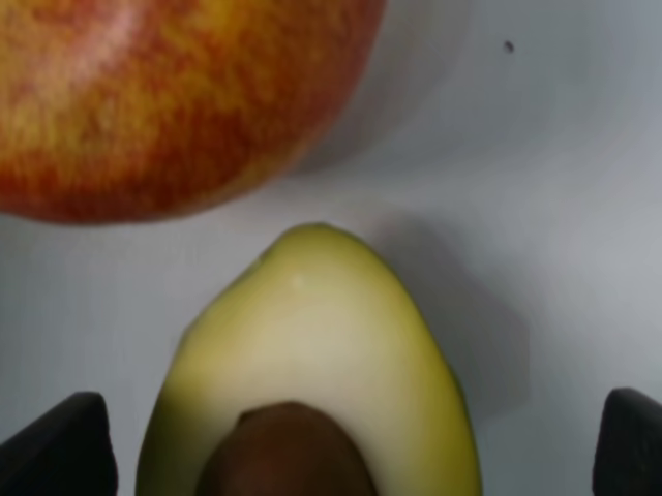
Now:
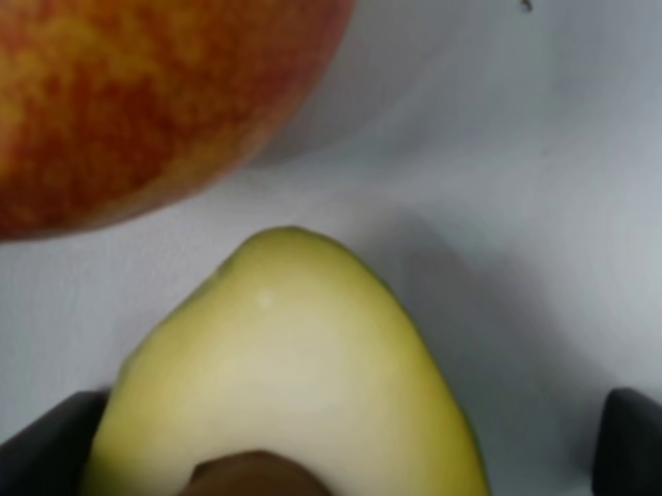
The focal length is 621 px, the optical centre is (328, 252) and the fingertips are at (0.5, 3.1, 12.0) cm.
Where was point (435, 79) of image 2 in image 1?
[436, 105]
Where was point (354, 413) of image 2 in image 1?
[367, 374]
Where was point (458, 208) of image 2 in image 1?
[455, 212]
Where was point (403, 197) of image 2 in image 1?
[409, 203]
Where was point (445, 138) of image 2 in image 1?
[444, 154]
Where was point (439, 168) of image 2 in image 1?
[439, 179]
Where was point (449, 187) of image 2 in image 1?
[447, 195]
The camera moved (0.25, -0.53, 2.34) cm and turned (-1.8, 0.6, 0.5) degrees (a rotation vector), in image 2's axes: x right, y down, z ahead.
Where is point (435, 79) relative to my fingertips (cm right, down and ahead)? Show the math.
In image 1: (436, 105)
Lens distortion: small
Corrected for the turn = (436, 105) rotated by (1.8, -0.6, -0.5) degrees = (429, 84)
Disparity in x = 429 - 435 = -6 px, too small to triangulate
Depth ≈ 11.7 cm
Right of the camera = (x - centre x) * depth / focal length = (435 - 328) * 11.7 / 621 = 2.0 cm
Down from the camera = (y - centre y) * depth / focal length = (79 - 252) * 11.7 / 621 = -3.3 cm
Offset = (right, down, depth) - fingertips = (2.0, -3.3, 11.7) - (0.5, 3.1, 12.0) = (1.5, -6.4, -0.3) cm
If I closed now, would that point be between the fingertips? no
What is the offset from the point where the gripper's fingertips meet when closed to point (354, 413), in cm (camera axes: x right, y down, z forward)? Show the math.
In image 1: (367, 374)
Lens distortion: small
Corrected for the turn = (367, 374) rotated by (1.8, -0.6, -0.5) degrees = (361, 353)
Disparity in y = 353 - 413 = -60 px
Pixels from centre = 353 - 252 = 101 px
Depth = (focal length * move down - pixels from centre * move ahead) / disparity = (621 * (-0.53) - 101 * 2.34) / (-60) = (-329.13 - 236.34) / (-60) = -565.47 / (-60) = 9.4 cm
Right of the camera = (x - centre x) * depth / focal length = (354 - 328) * 9.4 / 621 = 0.4 cm
Down from the camera = (y - centre y) * depth / focal length = (413 - 252) * 9.4 / 621 = 2.4 cm
Offset = (right, down, depth) - fingertips = (0.4, 2.4, 9.4) - (0.5, 3.1, 12.0) = (-0.1, -0.7, -2.6) cm
If I closed now, would that point be between the fingertips? maybe
